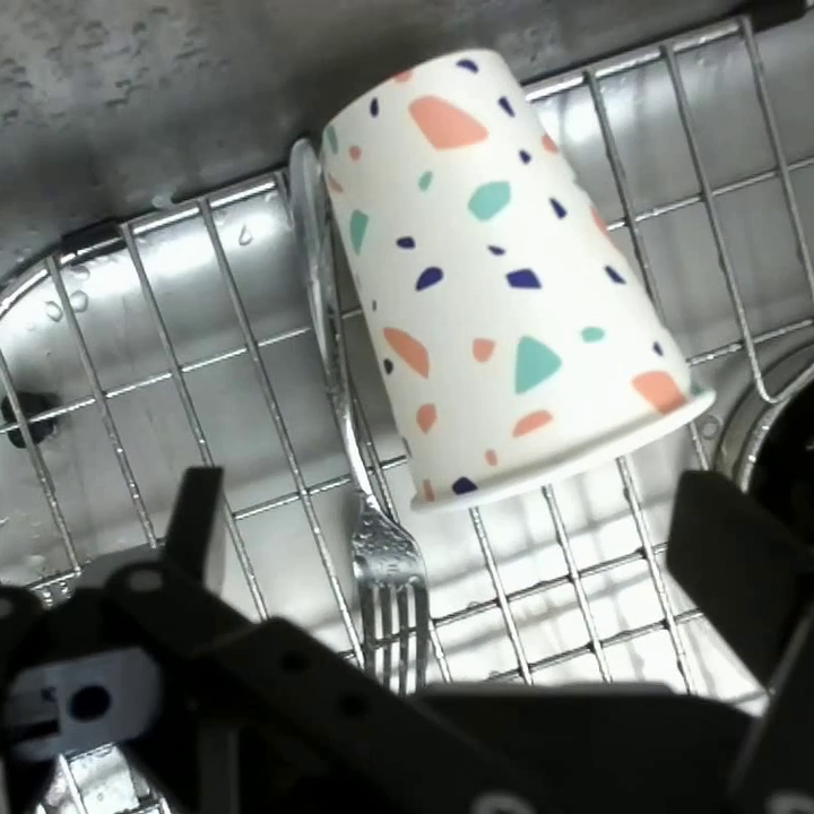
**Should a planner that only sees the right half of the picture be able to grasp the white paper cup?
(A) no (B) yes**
B

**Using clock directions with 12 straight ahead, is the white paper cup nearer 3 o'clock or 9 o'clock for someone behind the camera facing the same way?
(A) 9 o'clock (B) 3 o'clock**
B

